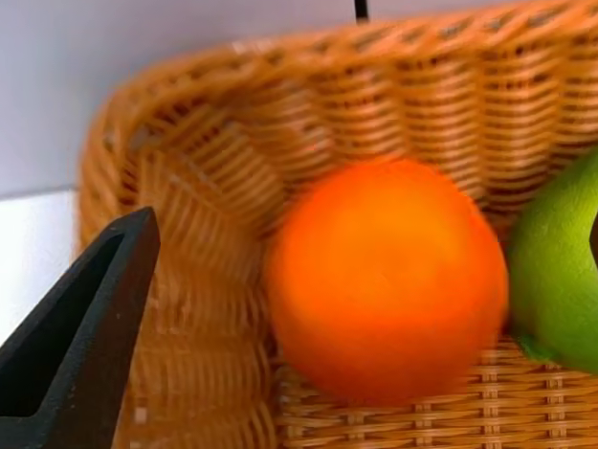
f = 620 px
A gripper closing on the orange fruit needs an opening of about 3 inches.
